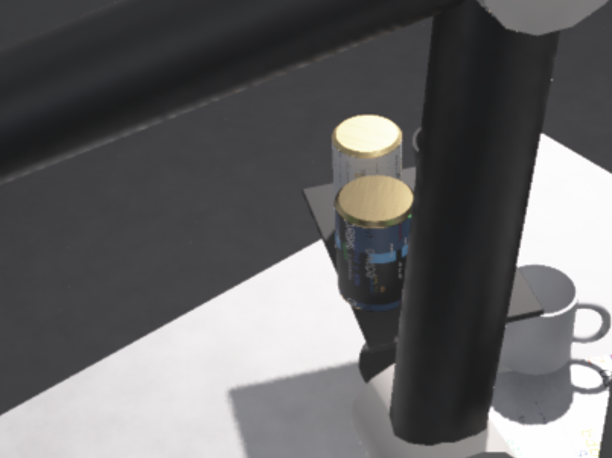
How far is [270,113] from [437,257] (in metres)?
1.986

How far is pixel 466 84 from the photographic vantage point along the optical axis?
76.0cm

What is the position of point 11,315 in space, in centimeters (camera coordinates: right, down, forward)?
(-56.4, 16.6, 232.3)

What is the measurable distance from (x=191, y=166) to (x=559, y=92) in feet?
2.823

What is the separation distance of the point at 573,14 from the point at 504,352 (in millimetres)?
646

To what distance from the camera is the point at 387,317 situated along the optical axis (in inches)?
44.86

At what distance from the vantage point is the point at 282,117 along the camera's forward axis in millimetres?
2790

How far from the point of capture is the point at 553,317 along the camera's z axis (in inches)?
49.33

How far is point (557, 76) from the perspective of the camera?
2.865 m

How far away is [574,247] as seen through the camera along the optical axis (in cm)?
146.1

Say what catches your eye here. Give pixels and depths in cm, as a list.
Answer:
- can [372,241]: 108.5 cm
- mug [550,332]: 126.6 cm

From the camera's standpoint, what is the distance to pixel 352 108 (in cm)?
280.5

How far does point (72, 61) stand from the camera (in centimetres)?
73.0

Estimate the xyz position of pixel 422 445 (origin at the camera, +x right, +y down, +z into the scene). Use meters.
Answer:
(0.091, 0.170, 0.961)
